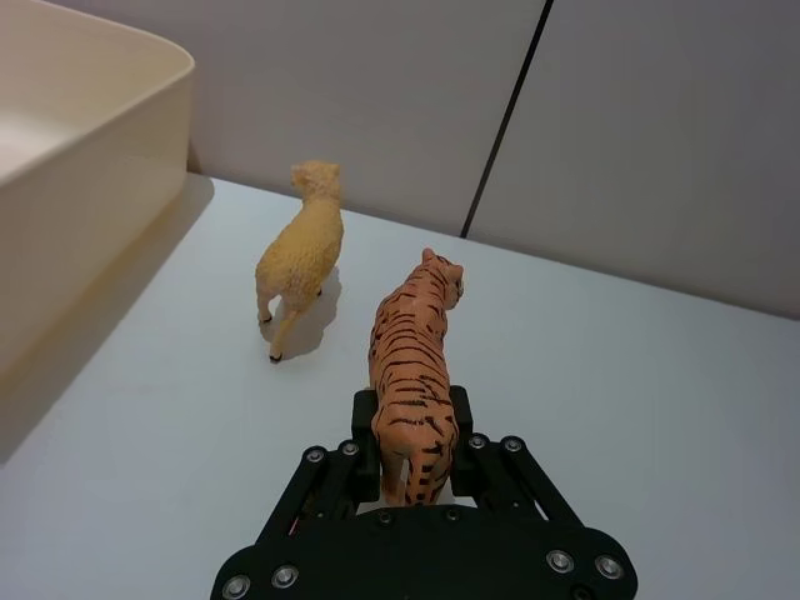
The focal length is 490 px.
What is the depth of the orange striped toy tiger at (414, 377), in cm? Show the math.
Actual size: about 2.6 cm
Edge pixels: (369, 376), (449, 378)
Size in the image = sqrt((449 - 369)^2 + (378 - 376)^2) = 80 px
Depth = focal length * actual size / size in the image = 490 * 2.6 / 80 = 15.9 cm
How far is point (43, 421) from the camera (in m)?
0.186
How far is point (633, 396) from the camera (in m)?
0.293
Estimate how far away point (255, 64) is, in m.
0.314
